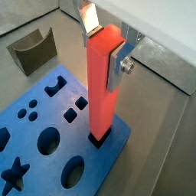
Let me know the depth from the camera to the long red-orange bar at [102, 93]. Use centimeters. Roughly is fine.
14
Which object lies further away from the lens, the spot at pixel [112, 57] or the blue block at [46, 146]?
blue block at [46, 146]
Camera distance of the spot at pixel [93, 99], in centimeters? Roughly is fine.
16
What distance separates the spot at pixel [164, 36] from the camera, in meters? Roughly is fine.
0.07
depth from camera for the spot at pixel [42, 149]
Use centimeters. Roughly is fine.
25
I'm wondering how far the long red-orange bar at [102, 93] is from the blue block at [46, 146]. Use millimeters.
184
